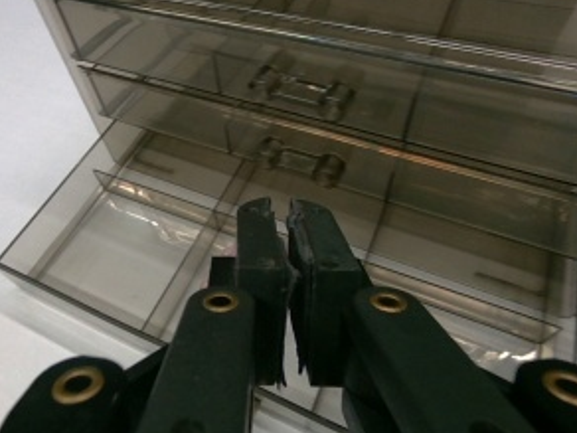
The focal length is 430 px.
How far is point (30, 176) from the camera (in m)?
0.253
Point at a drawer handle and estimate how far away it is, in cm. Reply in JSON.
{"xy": [283, 86], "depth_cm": 14.6}
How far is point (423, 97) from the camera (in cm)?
13.1
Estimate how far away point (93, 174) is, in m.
0.248
